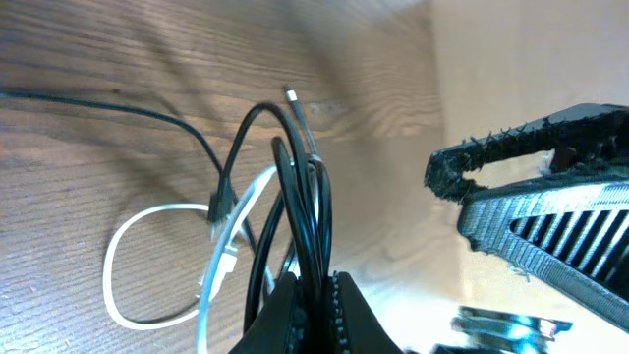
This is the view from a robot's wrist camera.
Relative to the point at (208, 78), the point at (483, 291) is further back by 55.1 cm.
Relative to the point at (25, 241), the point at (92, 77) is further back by 3.2 cm.
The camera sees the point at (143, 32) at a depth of 24.9 cm.
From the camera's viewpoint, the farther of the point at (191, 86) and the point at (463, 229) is the point at (191, 86).
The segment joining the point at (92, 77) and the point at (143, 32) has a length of 5.6 cm.
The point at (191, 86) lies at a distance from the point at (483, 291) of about 87.8 cm.
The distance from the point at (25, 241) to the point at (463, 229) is 23.6 cm.
